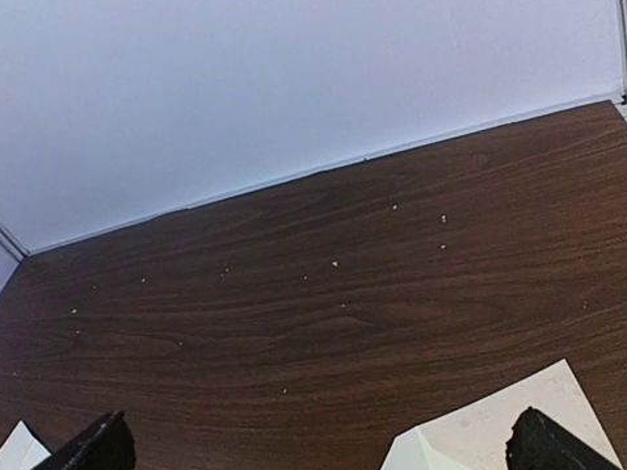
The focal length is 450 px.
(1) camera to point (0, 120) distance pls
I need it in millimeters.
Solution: 620
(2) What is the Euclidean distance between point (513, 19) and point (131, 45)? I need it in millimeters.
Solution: 460
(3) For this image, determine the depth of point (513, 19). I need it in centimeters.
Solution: 40.6
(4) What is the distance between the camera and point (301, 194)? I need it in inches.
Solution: 21.3
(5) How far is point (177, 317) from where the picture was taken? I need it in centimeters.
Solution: 47.5
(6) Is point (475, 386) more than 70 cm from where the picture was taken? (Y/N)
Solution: N
